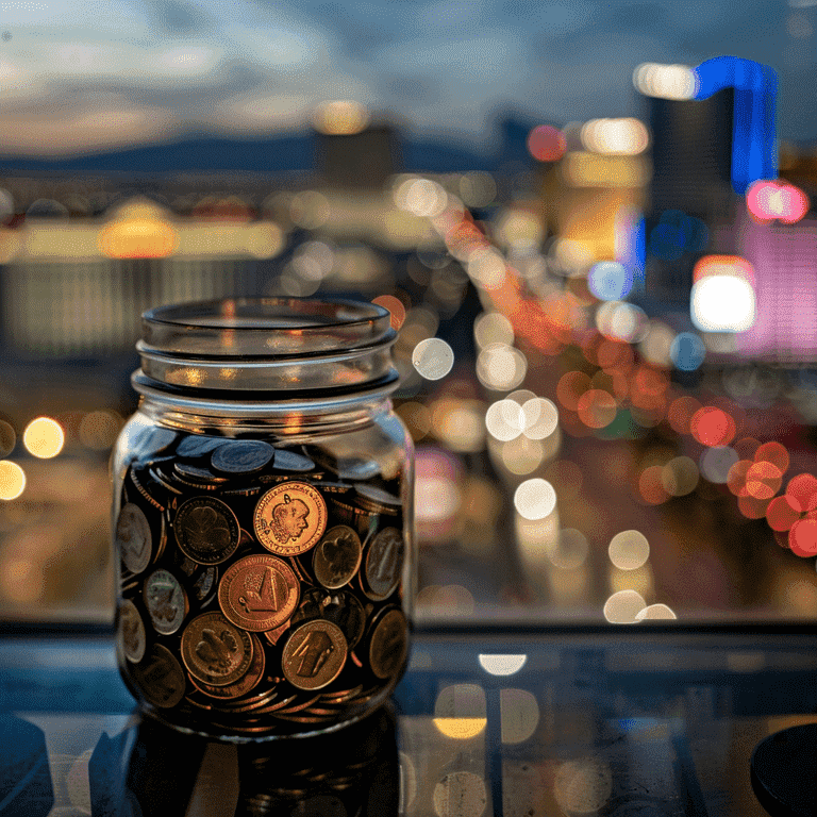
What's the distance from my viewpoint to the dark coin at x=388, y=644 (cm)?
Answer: 42.9 cm.
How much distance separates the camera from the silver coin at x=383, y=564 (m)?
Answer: 0.420 m.
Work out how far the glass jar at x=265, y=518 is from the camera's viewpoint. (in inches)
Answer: 15.7 in.
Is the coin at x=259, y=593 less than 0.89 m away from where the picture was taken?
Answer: Yes.
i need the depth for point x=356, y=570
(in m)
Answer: 0.411 m.
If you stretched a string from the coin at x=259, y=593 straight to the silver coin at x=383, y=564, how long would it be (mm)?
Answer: 40 mm.
